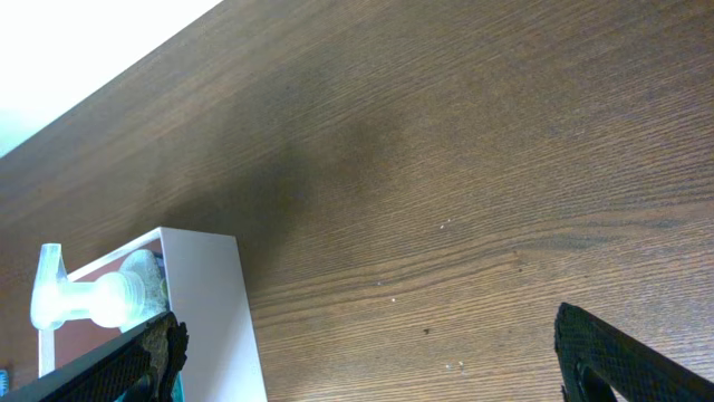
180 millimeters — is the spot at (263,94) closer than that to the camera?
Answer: Nope
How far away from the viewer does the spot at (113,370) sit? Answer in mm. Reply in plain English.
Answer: I'd estimate 70 millimeters.
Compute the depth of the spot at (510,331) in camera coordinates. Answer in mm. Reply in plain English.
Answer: 264 millimeters, roughly.
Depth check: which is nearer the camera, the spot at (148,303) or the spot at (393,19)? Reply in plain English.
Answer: The spot at (148,303), by the look of it.
